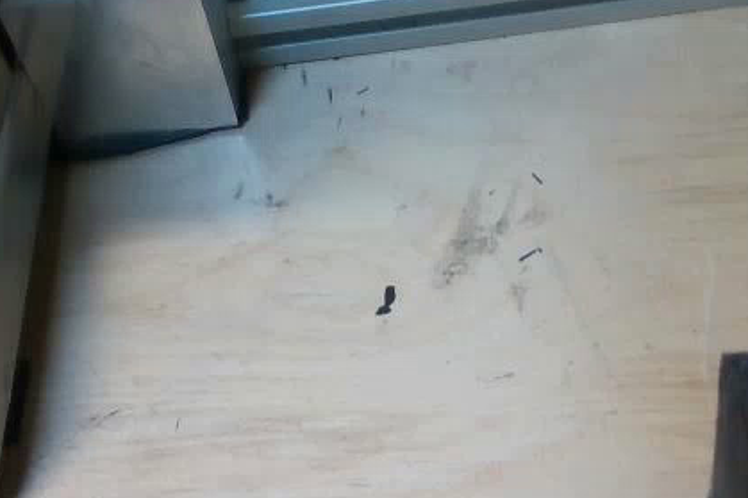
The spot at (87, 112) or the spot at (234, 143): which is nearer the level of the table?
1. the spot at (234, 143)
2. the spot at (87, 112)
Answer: 1
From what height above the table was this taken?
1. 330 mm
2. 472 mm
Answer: 1
